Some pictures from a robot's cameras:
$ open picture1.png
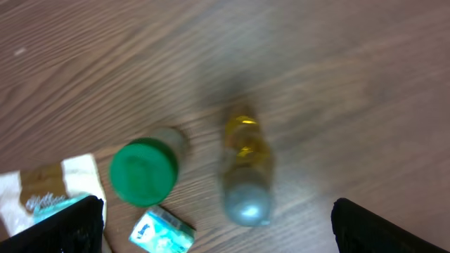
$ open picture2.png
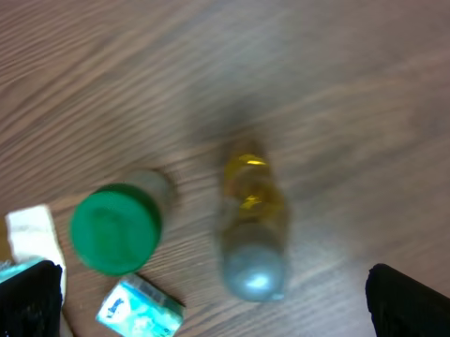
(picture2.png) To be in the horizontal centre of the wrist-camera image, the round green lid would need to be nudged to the right.
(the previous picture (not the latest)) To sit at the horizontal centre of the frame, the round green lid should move right.
